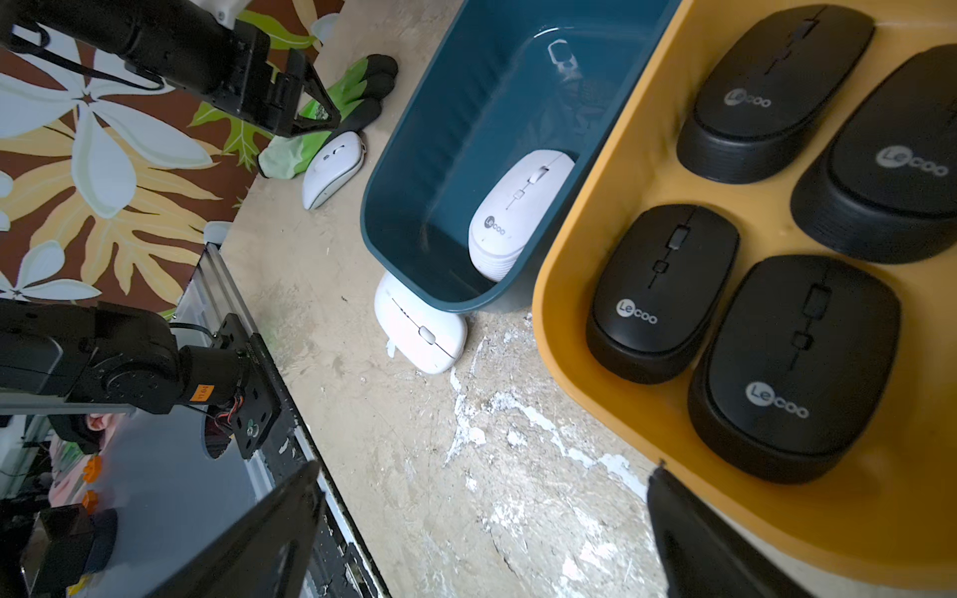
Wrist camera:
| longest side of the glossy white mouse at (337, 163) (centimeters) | 10.2 |
